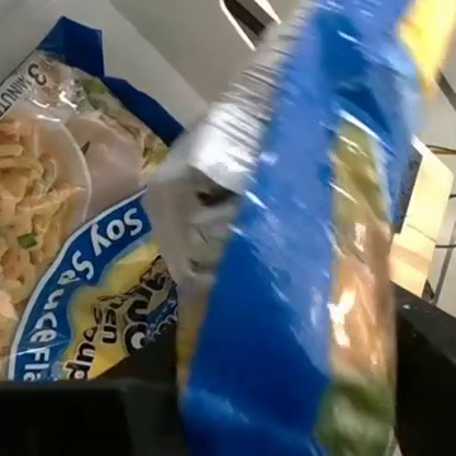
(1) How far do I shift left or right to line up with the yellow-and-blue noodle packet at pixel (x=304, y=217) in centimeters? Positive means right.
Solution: -0.6
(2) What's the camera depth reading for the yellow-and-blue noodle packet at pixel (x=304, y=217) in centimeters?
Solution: 6.4
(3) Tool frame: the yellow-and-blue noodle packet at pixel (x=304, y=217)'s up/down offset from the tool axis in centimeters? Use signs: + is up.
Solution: 3.4
